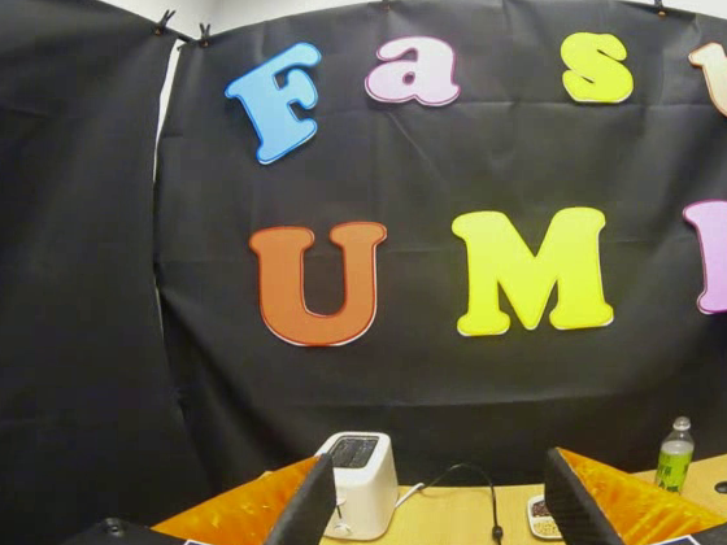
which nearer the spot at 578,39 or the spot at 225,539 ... the spot at 225,539
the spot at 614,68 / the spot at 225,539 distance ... 1058 mm
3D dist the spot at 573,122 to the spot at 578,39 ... 267 mm
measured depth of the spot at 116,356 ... 756 mm
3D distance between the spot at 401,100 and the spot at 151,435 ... 992 mm
